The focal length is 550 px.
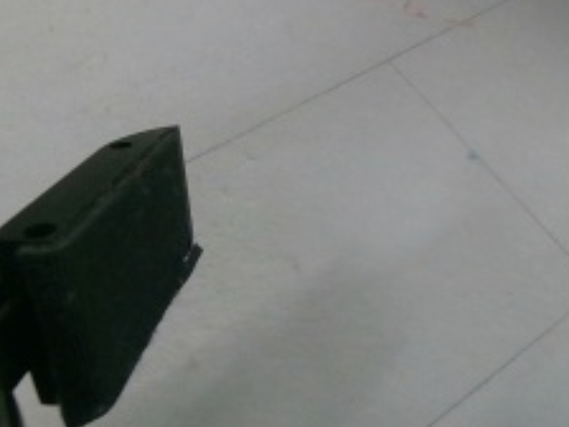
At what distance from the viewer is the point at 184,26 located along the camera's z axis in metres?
0.184

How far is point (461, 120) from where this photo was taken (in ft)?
0.526

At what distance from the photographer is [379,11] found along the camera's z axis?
7.20 inches

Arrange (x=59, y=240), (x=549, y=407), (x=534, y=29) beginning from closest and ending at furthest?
(x=59, y=240), (x=549, y=407), (x=534, y=29)

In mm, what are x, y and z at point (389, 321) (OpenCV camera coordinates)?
(26, 27, 134)

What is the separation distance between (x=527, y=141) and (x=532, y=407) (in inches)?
3.02

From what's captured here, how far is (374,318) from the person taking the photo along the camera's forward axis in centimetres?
13.4

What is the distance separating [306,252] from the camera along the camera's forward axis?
0.144 m

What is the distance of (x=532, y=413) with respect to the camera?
0.396 feet

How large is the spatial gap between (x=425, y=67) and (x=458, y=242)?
61 mm

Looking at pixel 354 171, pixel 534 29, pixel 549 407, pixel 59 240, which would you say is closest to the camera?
pixel 59 240

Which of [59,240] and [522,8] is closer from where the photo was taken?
[59,240]

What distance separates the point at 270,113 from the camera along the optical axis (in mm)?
166

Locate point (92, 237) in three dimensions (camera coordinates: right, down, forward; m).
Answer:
(-0.024, 0.003, 0.075)

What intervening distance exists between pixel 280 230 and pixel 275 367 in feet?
0.117

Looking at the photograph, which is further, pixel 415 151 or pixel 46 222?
pixel 415 151

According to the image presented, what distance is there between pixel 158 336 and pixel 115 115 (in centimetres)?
6.8

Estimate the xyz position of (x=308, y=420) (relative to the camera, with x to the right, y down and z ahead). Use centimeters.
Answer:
(0.6, 4.7, 12.5)

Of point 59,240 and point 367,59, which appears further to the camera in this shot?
point 367,59

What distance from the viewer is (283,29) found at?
0.181 metres

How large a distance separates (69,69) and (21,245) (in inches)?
4.75

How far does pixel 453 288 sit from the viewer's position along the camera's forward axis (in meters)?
0.136

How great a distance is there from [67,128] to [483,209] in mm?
120
